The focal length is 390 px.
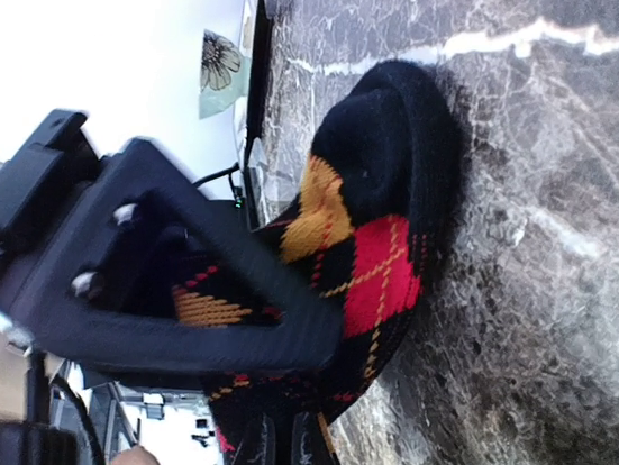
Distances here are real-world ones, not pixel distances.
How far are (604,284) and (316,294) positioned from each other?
0.07 meters

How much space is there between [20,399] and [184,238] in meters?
0.08

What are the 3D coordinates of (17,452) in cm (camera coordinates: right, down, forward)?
(-8.1, 6.2, 7.3)

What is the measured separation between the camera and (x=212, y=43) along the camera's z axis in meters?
0.41

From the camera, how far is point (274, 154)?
1.078 feet

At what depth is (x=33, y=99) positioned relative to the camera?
1.645 feet

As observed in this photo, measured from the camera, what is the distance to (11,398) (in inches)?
3.57

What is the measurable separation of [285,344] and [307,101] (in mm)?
167

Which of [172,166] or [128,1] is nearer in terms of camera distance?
[172,166]

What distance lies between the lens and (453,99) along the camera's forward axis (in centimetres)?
8.6

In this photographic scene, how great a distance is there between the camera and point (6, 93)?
0.48m

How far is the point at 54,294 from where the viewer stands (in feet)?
0.26

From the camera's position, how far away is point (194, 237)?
0.326 ft

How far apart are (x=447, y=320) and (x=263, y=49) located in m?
0.36

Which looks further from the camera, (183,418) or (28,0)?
(183,418)

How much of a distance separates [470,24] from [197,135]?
60.0 centimetres

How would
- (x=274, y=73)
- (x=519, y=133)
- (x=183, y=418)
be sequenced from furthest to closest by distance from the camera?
(x=183, y=418)
(x=274, y=73)
(x=519, y=133)

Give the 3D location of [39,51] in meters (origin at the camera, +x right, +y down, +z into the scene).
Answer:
(-0.425, -0.294, 0.461)

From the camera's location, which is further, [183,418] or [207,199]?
[183,418]

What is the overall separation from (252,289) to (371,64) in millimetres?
92

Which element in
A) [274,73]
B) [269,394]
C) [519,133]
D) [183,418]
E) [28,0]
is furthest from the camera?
[183,418]

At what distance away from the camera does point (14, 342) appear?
9.7 cm

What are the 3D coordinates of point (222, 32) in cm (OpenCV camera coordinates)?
(-12.8, -30.8, 52.5)
